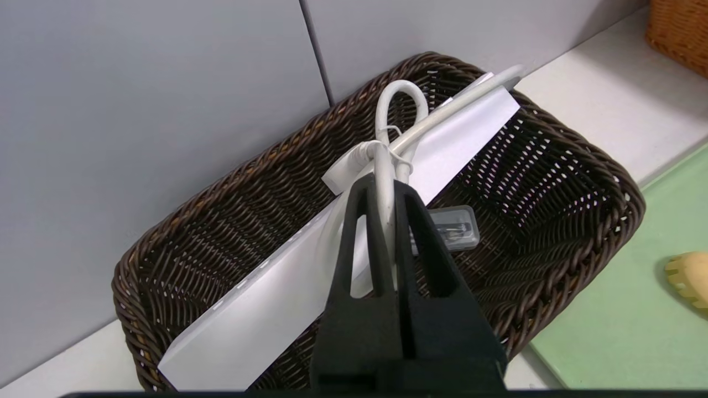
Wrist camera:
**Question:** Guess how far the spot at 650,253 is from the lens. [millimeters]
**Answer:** 279 millimeters

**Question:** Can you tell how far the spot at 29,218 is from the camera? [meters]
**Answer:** 0.212 meters

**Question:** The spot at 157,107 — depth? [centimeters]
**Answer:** 20.4 centimeters

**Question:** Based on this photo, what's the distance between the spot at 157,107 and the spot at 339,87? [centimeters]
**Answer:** 12.4 centimeters

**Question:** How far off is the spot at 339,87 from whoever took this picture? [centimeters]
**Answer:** 26.7 centimeters

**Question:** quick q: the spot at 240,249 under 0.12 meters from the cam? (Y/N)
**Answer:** N

